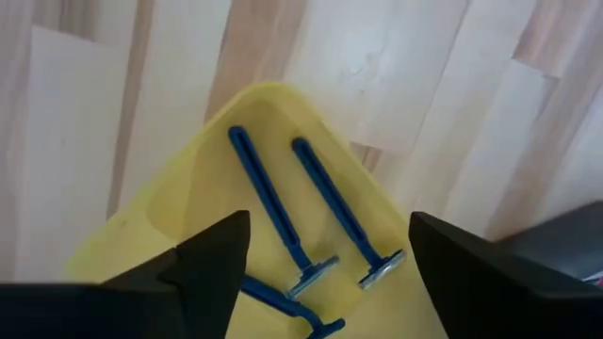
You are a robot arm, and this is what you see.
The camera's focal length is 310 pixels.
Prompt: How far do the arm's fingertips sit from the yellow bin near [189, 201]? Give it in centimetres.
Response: Approx. 11.3cm.

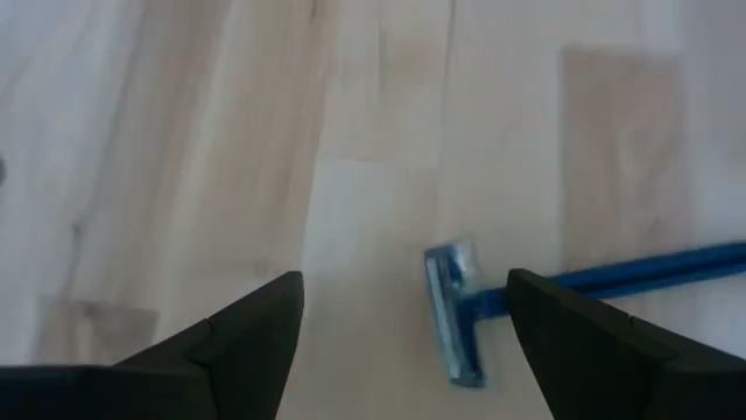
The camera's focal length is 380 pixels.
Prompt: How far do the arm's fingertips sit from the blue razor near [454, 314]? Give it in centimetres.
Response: Approx. 2.3cm.

